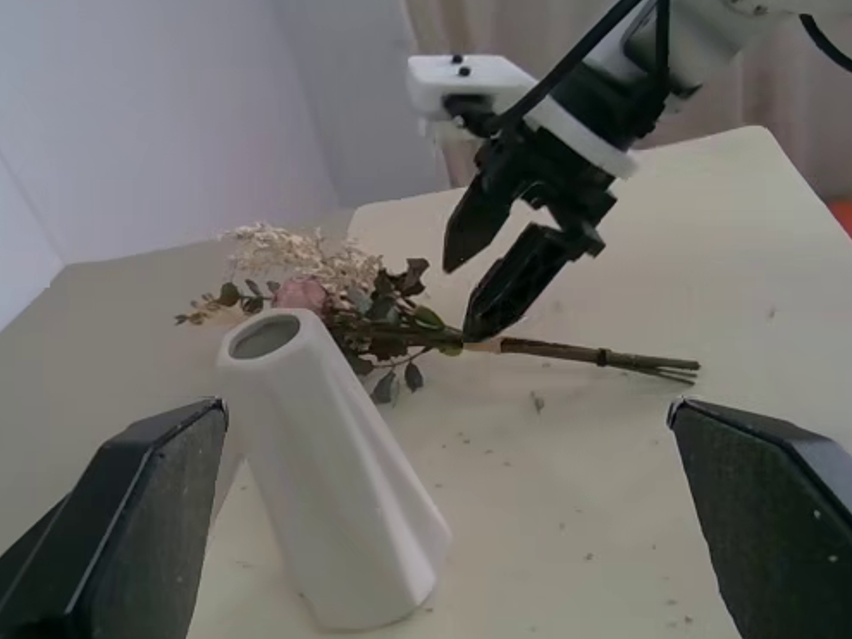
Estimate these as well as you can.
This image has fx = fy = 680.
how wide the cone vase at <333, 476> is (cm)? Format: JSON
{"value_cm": 6.2}
